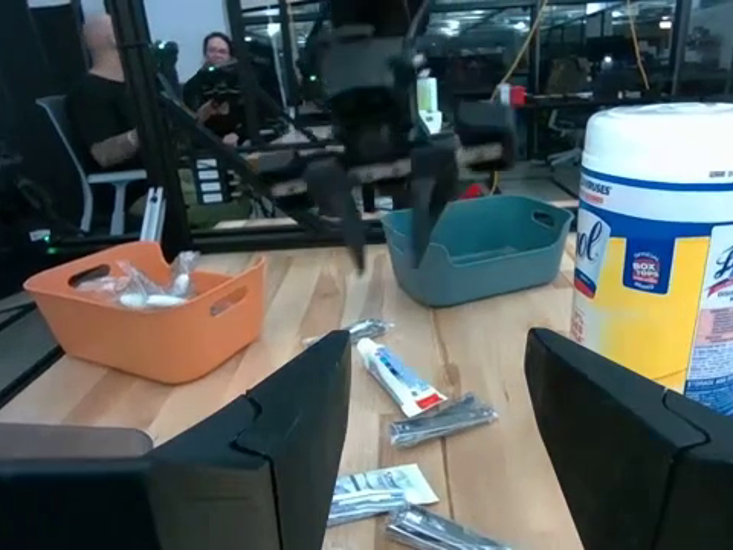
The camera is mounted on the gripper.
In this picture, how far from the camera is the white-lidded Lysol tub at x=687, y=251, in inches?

Its depth is about 9.2 in.

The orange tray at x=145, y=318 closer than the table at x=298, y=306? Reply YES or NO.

YES

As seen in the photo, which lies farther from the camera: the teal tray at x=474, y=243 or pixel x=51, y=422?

The farther one is the teal tray at x=474, y=243.

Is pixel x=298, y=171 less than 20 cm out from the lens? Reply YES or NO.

NO

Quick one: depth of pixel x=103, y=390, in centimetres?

44.3 cm from the camera.

